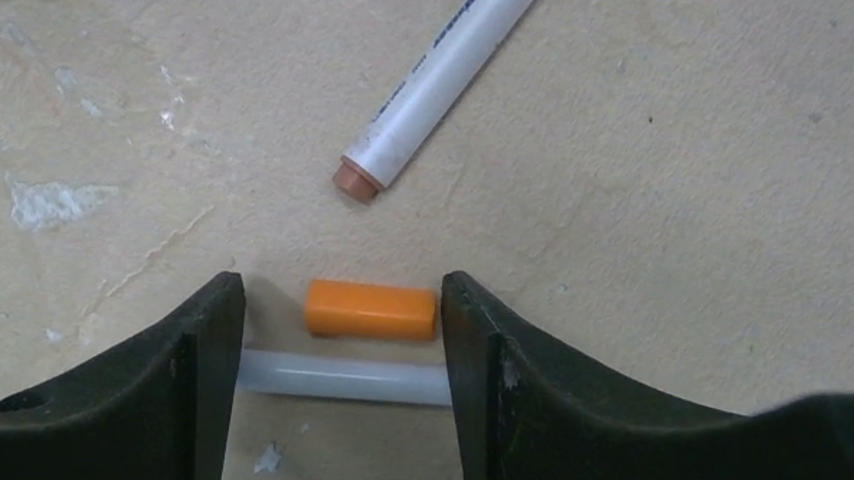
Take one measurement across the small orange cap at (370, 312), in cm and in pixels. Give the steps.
Physical span ≈ 1.3 cm
Endpoints: (369, 337), (372, 284)
Apparent span = sqrt((372 - 369)^2 + (337 - 284)^2) = 53 px
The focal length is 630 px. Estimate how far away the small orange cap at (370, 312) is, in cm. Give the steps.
Distance from the camera = focal length * physical span / apparent span = 630 * 1.3 / 53 = 15.5 cm
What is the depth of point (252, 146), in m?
0.158
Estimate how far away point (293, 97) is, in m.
0.157
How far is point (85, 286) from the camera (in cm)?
16.1
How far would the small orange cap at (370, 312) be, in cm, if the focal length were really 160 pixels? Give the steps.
Distance from the camera = focal length * physical span / apparent span = 160 * 1.3 / 53 = 3.9 cm
